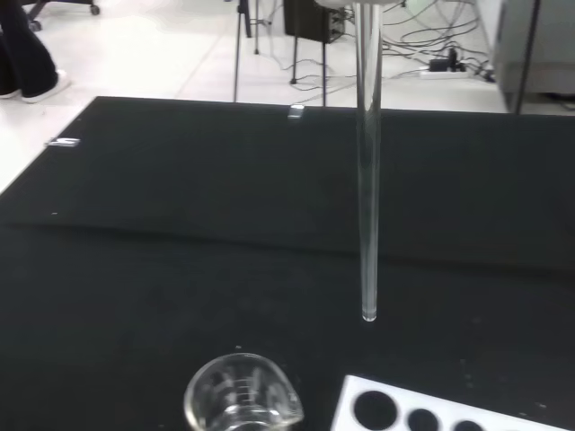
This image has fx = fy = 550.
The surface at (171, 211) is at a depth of 674 mm.
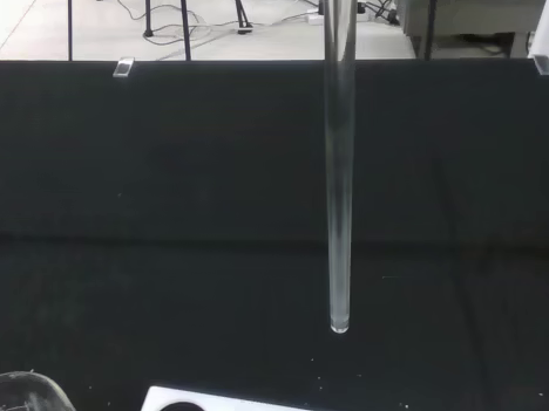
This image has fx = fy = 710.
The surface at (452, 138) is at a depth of 742 mm.
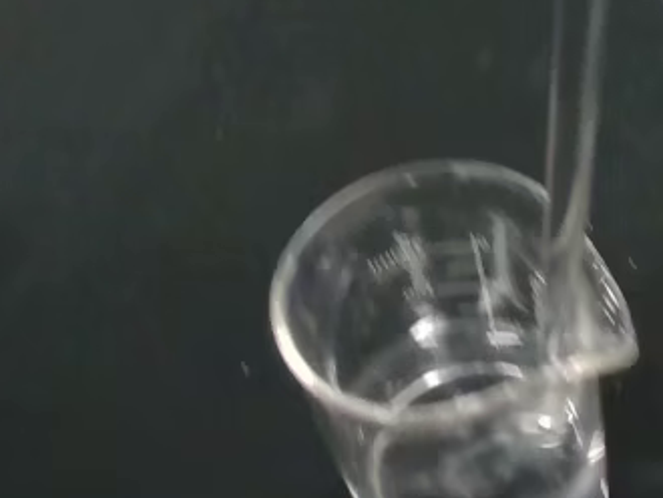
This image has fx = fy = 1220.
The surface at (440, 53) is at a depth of 437 mm.
